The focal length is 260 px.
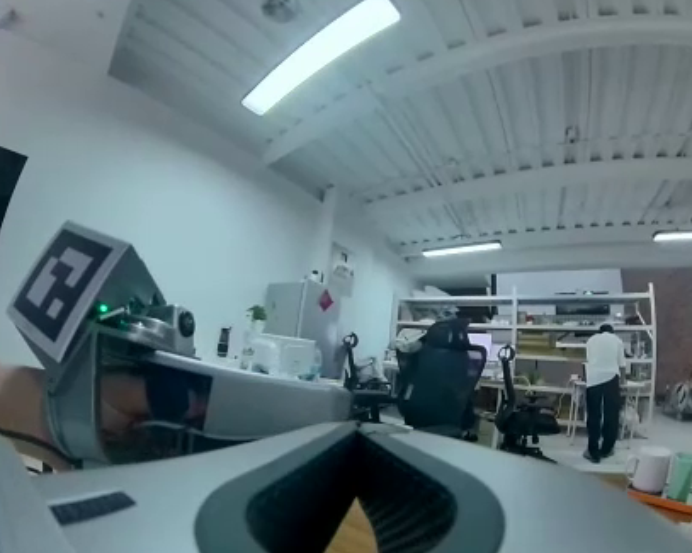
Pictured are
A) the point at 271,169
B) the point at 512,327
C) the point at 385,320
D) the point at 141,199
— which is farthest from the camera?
the point at 385,320

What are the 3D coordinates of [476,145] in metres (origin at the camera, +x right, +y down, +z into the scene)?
(1.231, -1.266, 2.146)

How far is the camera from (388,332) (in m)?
4.189

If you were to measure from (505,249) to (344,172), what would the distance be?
2964 mm

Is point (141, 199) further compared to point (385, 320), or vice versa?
point (385, 320)

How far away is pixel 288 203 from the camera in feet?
9.352

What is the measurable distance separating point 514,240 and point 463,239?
848 millimetres

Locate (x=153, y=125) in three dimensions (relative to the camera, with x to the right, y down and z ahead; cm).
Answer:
(-166.8, -133.5, 177.4)

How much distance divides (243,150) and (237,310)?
1.638 m

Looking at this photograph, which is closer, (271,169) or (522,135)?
(522,135)

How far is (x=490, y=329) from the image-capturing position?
140.54 inches

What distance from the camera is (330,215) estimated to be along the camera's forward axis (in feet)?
10.092

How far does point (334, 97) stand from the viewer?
75.64 inches

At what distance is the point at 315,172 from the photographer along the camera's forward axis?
118.93 inches

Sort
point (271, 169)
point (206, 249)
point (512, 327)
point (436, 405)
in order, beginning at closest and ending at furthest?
point (436, 405) < point (206, 249) < point (271, 169) < point (512, 327)

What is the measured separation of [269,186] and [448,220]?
255.1 centimetres

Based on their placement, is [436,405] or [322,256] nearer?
[436,405]

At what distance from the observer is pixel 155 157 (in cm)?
179.6

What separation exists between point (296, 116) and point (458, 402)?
2556mm

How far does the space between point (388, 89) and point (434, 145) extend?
34.90 inches

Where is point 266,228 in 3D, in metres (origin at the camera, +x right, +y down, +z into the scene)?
(-0.831, -0.500, 2.599)

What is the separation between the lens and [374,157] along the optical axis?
2616 millimetres

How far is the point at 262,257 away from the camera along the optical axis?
253.1cm
